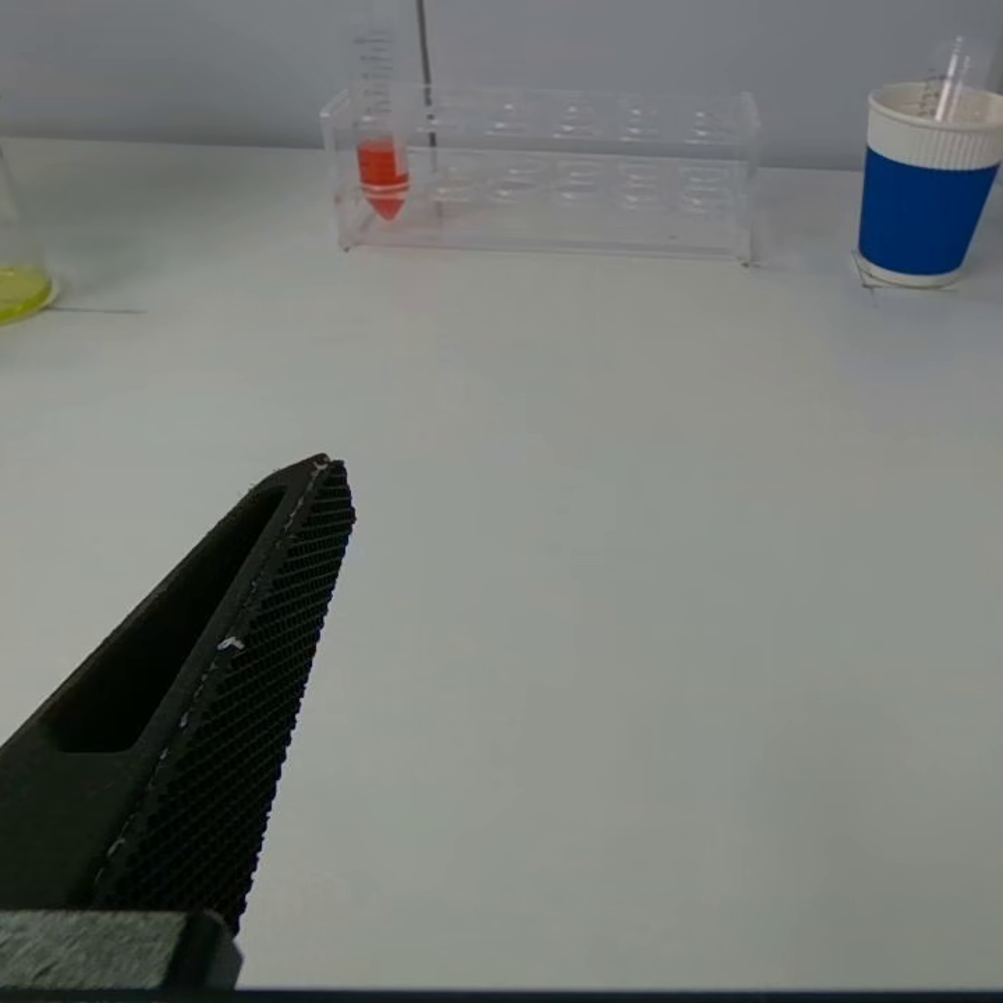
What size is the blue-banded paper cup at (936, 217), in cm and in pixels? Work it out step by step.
Actual size ≈ 9.0 cm
Edges: (931, 286), (944, 119)
Size in the image = √((944 - 931)² + (286 - 119)²) = 168 px
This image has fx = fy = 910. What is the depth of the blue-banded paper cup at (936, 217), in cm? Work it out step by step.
Depth = focal length · actual size / size in the image = 910 · 9.0 / 168 = 48.8 cm
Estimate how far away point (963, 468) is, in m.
0.37
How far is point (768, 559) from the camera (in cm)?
32.2
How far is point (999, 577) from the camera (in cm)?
31.9
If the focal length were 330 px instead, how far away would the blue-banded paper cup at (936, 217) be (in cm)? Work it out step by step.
Depth = focal length · actual size / size in the image = 330 · 9.0 / 168 = 17.7 cm
